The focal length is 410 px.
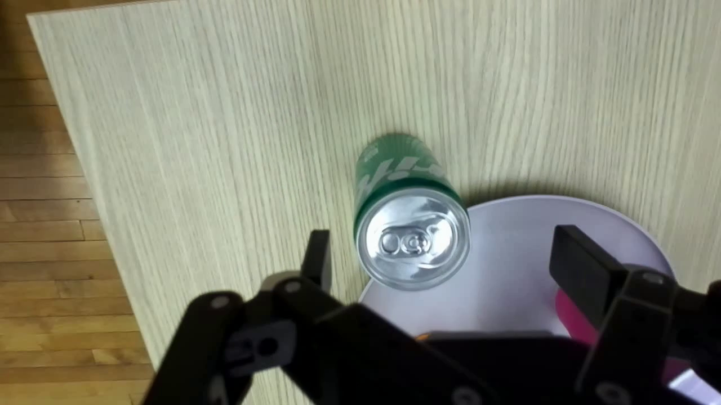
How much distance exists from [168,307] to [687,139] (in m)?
0.411

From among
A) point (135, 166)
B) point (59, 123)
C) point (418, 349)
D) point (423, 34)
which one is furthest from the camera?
point (59, 123)

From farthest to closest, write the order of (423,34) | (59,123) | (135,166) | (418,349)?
1. (59,123)
2. (135,166)
3. (423,34)
4. (418,349)

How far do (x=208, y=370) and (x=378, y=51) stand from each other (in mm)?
232

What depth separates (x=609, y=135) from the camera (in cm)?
29.0

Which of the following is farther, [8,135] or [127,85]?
[8,135]

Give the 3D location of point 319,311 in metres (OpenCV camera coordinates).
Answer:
(-0.011, 0.027, 0.103)

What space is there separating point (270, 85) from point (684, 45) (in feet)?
0.897

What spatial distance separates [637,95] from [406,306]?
8.72 inches

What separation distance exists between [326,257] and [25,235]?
4.478 ft

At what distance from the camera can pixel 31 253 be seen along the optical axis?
1162 millimetres

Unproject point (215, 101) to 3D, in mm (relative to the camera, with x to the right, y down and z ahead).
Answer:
(-101, -69, 281)

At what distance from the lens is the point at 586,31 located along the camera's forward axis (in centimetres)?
26.6

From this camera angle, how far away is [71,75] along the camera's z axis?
0.275 metres

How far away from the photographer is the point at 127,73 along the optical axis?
275mm

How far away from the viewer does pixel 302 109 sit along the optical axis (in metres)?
0.283

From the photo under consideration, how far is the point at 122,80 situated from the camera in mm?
276

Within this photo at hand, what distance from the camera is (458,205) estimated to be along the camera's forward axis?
19.1 centimetres

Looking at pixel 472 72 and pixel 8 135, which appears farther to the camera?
pixel 8 135

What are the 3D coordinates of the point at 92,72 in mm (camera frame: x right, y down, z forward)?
(-180, -87, 274)

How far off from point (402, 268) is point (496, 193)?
5.37 inches

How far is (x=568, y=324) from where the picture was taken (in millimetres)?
300

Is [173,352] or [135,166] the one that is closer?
[173,352]
